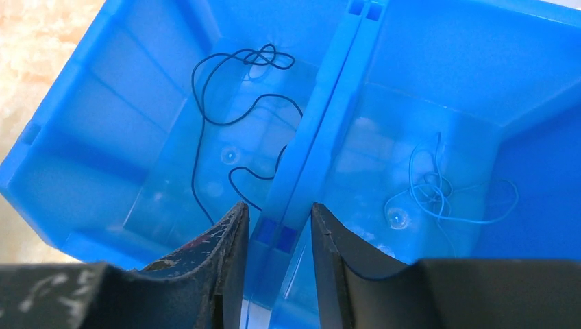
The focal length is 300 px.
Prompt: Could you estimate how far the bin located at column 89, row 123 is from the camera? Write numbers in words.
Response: Nineteen centimetres.

